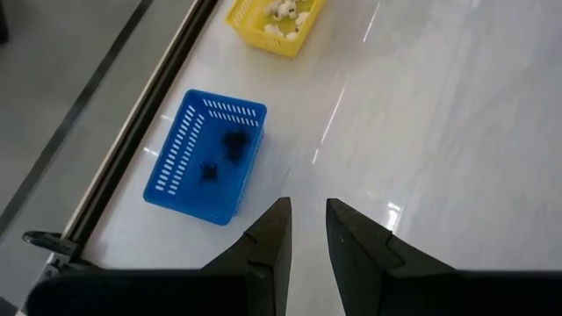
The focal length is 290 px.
the spot at pixel (388, 119)/the spot at pixel (112, 63) closer to camera: the spot at pixel (388, 119)
the spot at pixel (171, 165) z distance from camera: 0.370 metres
the spot at pixel (418, 55) range from camera: 0.407 metres
camera range to the spot at pixel (46, 242): 0.365 metres
distance from camera to the spot at pixel (338, 25): 0.440 metres
camera range to the spot at pixel (306, 159): 0.385 metres
the spot at pixel (388, 119) to the spot at pixel (112, 63) dist: 1.732 metres
